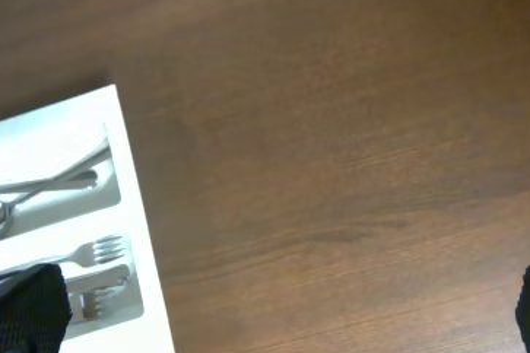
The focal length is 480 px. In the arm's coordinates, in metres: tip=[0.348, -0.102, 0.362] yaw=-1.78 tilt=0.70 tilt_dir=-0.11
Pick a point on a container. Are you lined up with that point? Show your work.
Container: at (136, 235)
Where the gripper would land, going straight down: (320, 252)
Error right in the image ≈ -0.163 m
Error up in the image ≈ 0.013 m
Image right, in the arm's axes = (cos(yaw), sin(yaw)) = (cos(-1.78), sin(-1.78)) = (-0.208, -0.978)
Image up, in the arm's axes = (-sin(yaw), cos(yaw)) = (0.978, -0.208)
Move = error right · image right + error up · image up = -0.163 · (-0.208, -0.978) + 0.013 · (0.978, -0.208) = (0.047, 0.157) m
Target = tip + move = (0.348, -0.102) + (0.047, 0.157) = (0.395, 0.055) m
Length of the move = √(0.047² + 0.157²) = 0.164 m
Lined up (within 0.02 m)? 0.164 ≥ 0.02, so no
